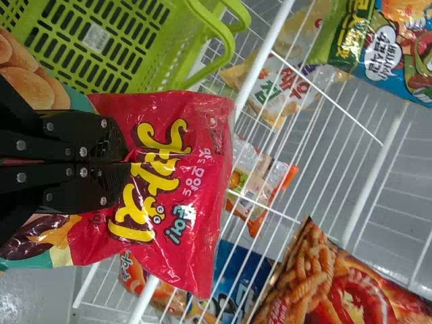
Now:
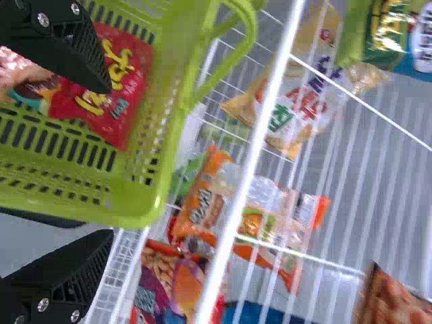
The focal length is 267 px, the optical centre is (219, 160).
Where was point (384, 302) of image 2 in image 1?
[307, 241]
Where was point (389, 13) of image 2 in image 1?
[353, 30]
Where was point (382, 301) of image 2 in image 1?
[306, 241]
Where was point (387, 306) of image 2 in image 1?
[308, 245]
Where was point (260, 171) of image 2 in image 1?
[245, 135]
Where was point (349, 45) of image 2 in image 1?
[320, 48]
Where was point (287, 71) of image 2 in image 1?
[281, 51]
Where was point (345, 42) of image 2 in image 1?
[318, 44]
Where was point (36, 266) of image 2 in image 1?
on the gripper
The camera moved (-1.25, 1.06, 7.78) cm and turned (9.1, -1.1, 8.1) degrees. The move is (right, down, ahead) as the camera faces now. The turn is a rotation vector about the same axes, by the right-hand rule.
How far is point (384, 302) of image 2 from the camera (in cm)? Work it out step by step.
Same point in image 1: (307, 241)
Lens distortion: small
With the camera's turn undone = (307, 241) rotated by (-9.1, 1.1, -8.1) degrees = (333, 276)
Disparity in x = 333 - 384 = -51 px
Pixels from centre = 333 - 219 = 114 px
Depth = (focal length * move right - pixels from centre * move ahead) / disparity = (267 * (-1.25) - 114 * 7.78) / (-51) = (-333.75 - 886.92) / (-51) = -1220.67 / (-51) = 23.9 cm
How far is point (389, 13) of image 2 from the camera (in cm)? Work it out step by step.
Same point in image 1: (353, 30)
Lens distortion: small
With the camera's turn undone = (353, 30) rotated by (-9.1, 1.1, -8.1) degrees = (335, 62)
Disparity in x = 335 - 389 = -54 px
Pixels from centre = 335 - 219 = 116 px
Depth = (focal length * move right - pixels from centre * move ahead) / disparity = (267 * (-1.25) - 116 * 7.78) / (-54) = (-333.75 - 902.48) / (-54) = -1236.23 / (-54) = 22.9 cm
